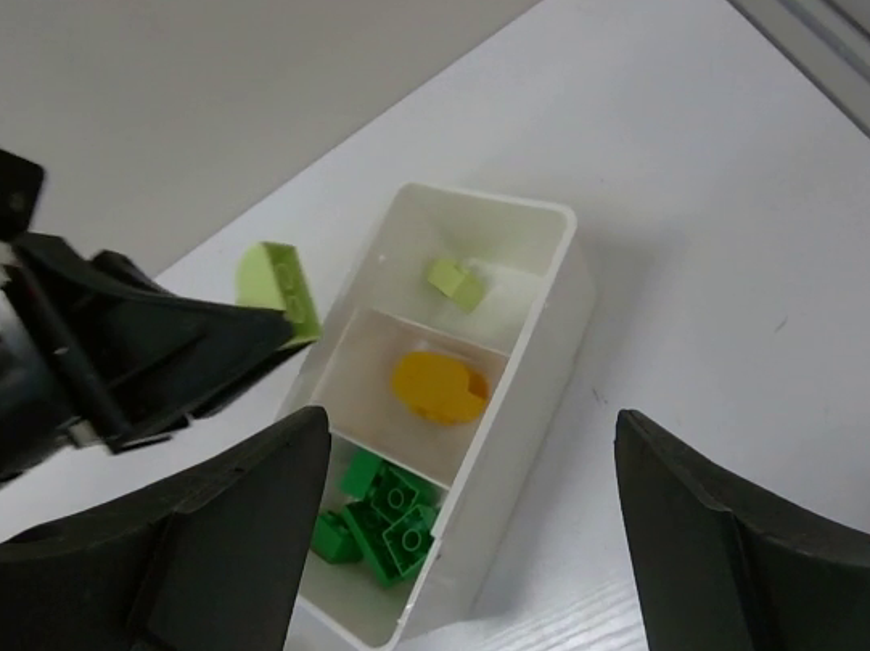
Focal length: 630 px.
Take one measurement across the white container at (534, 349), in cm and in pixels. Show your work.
Actual span ≈ 15.8 cm
Edges: (305, 363), (532, 458)
Span in the image = sqrt((532 - 305)^2 + (458 - 363)^2) = 246 px
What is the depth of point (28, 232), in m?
0.307
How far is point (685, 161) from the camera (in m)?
0.453
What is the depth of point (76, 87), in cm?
48.2
